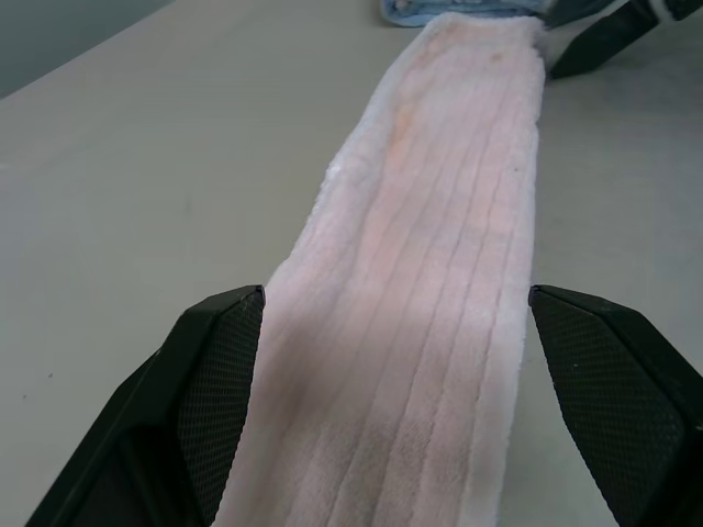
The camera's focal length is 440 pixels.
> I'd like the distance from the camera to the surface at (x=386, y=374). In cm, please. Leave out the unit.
15.6
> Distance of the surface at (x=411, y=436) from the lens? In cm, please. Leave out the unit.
13.8
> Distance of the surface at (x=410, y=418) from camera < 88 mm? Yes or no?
no
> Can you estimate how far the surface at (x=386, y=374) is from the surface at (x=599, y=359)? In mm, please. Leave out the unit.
89
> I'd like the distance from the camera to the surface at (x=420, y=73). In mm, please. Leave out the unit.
319
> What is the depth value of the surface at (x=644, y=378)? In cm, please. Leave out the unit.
6.5
